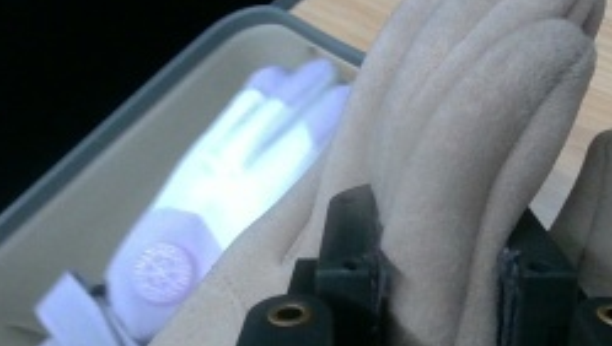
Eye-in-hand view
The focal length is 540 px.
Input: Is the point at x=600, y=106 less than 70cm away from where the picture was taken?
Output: Yep.
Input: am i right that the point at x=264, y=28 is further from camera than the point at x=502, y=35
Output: Yep.
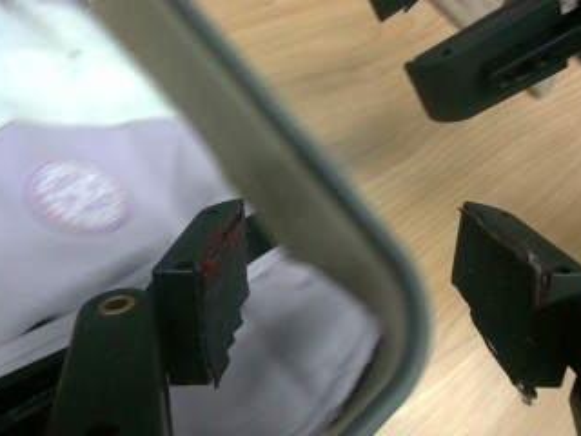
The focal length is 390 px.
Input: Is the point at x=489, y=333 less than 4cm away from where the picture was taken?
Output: Nope.
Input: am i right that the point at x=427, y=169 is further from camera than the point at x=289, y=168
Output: Yep.
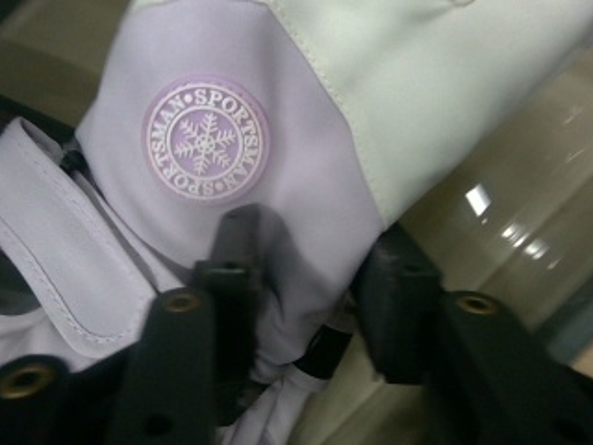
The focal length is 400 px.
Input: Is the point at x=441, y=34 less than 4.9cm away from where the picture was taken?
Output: Nope.
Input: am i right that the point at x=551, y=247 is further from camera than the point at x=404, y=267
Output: Yep.
